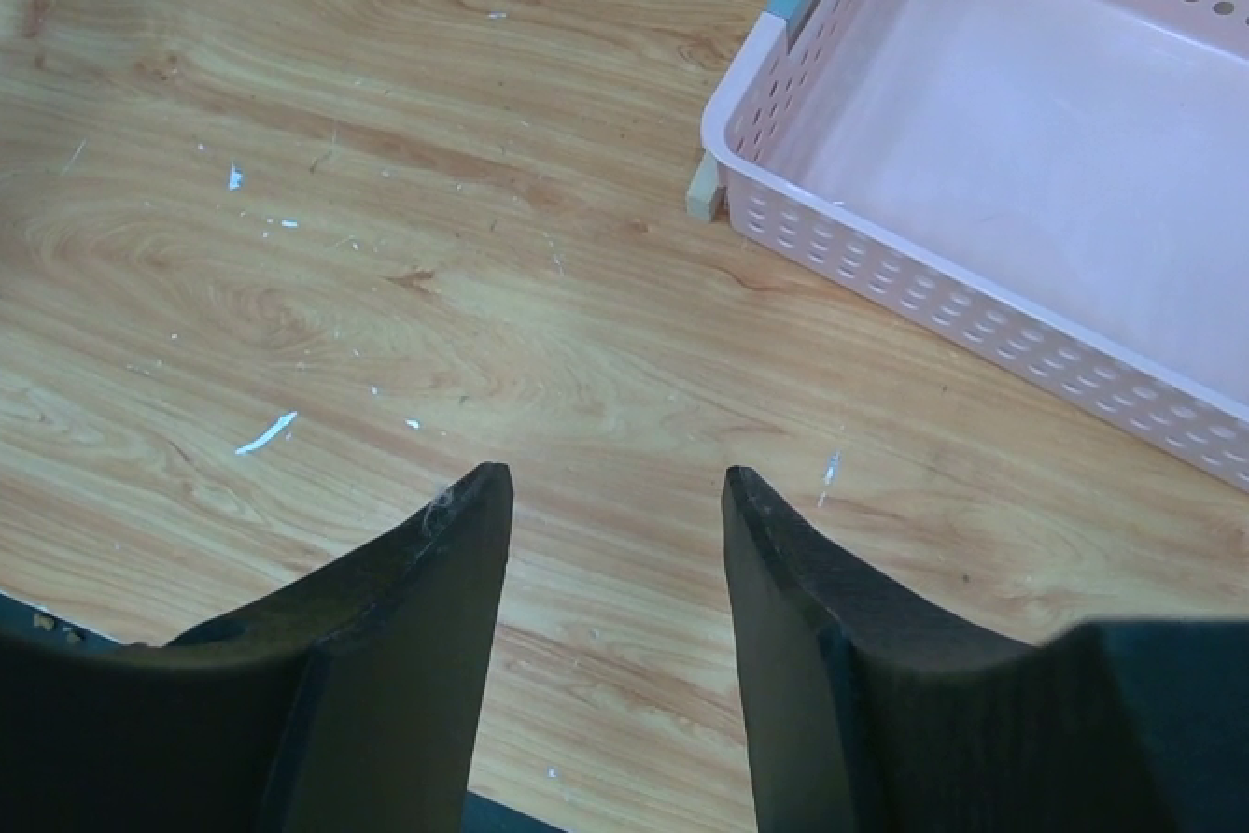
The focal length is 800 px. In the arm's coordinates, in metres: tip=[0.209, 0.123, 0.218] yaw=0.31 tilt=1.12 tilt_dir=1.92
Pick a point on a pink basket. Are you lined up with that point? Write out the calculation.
Pink basket: pixel (1087, 141)
Going straight down, the gripper lands at: (678, 544)
Offset right in the picture ≈ 0.193 m
Offset up in the picture ≈ 0.183 m
Picture right, in the arm's axes = (cos(yaw), sin(yaw)) = (cos(0.31), sin(0.31)) = (0.952, 0.305)
Picture up, in the arm's axes = (-sin(yaw), cos(yaw)) = (-0.305, 0.952)
Move = offset right * picture right + offset up * picture up = 0.193 * (0.952, 0.305) + 0.183 * (-0.305, 0.952) = (0.128, 0.233) m
Target = tip + move = (0.209, 0.123) + (0.128, 0.233) = (0.337, 0.356) m
Length of the move = sqrt(0.128^2 + 0.233^2) = 0.266 m
Lined up (within 0.02 m)? 0.266 >= 0.02, so no
